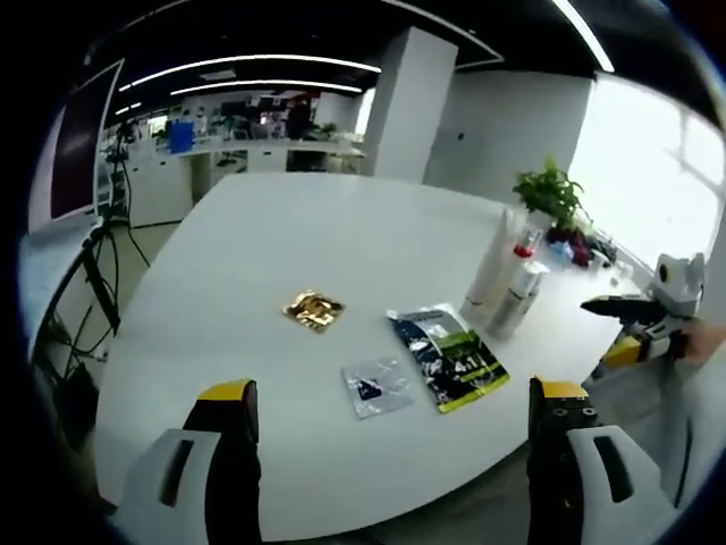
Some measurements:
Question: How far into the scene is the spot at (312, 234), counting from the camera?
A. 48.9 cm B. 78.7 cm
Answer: A

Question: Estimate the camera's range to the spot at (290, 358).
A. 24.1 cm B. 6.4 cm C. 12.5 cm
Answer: A

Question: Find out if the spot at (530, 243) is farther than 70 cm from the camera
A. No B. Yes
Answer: A

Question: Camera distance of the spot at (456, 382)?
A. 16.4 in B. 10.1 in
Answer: B

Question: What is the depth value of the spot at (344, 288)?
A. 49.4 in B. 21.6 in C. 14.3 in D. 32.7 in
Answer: C

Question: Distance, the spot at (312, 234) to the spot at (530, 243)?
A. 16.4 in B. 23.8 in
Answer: A

